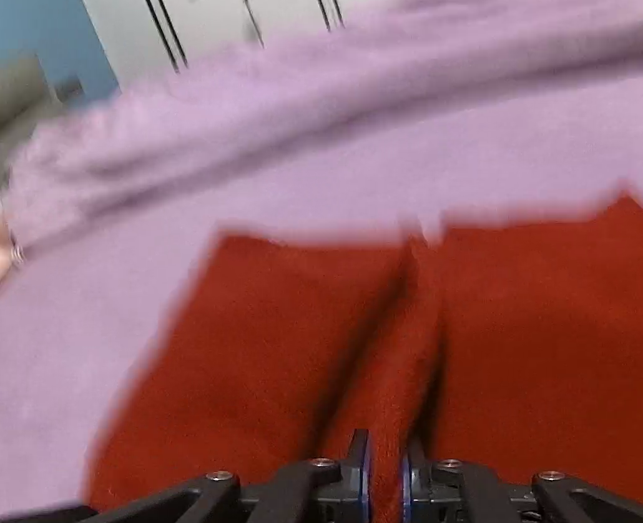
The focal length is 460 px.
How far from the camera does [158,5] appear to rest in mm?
1927

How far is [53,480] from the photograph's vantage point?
26.8cm

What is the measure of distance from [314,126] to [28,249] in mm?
620

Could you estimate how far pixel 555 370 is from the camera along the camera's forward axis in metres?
0.156

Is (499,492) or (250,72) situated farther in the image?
(250,72)

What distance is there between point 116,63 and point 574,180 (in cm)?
248.9

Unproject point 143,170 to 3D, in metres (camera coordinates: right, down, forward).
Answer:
(-0.281, -0.150, 0.696)

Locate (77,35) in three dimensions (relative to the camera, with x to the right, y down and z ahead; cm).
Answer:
(-127.5, -119.9, 197.4)

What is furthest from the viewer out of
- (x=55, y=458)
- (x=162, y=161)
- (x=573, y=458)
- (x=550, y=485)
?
(x=162, y=161)

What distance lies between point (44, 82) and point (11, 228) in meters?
1.154

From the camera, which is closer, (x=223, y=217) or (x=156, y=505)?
(x=156, y=505)

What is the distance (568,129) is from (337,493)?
0.427 meters

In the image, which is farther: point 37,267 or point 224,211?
point 37,267

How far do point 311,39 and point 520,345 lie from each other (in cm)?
78.6

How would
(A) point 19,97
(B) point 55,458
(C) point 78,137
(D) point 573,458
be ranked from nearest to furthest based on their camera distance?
(D) point 573,458, (B) point 55,458, (C) point 78,137, (A) point 19,97

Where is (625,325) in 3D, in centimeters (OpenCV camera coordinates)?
(12.0, 2.2, 15.6)

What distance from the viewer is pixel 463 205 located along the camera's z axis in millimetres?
348

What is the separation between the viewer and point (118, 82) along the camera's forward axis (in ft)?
7.359

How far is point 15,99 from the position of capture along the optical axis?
1.473 meters

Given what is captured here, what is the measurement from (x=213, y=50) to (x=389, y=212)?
196.9 centimetres

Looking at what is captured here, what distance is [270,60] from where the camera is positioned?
2.650 ft

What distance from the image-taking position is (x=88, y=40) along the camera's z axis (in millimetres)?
2042

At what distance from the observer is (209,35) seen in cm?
196.7
